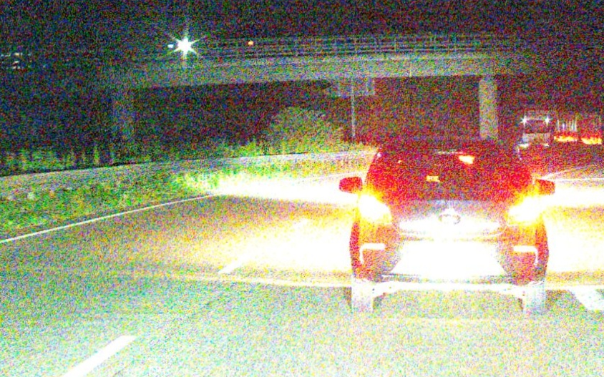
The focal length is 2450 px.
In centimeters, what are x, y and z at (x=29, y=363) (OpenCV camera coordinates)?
(-176, 113, 1595)

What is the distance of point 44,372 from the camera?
15.4 meters

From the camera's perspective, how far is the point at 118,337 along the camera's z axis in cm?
1779

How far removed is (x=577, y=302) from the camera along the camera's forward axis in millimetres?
21925

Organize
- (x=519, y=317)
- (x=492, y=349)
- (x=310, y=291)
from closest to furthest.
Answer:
1. (x=492, y=349)
2. (x=519, y=317)
3. (x=310, y=291)

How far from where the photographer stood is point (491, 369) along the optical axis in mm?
15862

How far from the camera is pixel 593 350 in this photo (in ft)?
56.5

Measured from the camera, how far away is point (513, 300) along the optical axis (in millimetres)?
18974

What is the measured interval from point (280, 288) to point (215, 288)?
642mm

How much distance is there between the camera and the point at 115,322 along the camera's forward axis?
63.4 ft

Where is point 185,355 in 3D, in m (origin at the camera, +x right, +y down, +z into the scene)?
(-0.78, 1.12, 16.59)

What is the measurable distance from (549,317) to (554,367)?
3.16 meters

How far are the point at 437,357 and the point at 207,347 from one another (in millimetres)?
1647

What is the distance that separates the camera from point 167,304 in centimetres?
2117

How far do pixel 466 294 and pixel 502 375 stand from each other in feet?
11.0

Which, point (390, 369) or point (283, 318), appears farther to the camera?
point (283, 318)

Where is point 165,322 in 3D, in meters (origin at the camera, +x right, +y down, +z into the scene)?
(-1.07, 1.04, 19.34)

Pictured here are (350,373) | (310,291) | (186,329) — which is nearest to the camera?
(350,373)

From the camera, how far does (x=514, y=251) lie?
1885cm

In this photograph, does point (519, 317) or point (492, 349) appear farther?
point (519, 317)

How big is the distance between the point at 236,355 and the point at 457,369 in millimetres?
1673

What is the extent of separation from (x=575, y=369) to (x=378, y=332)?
9.74 feet
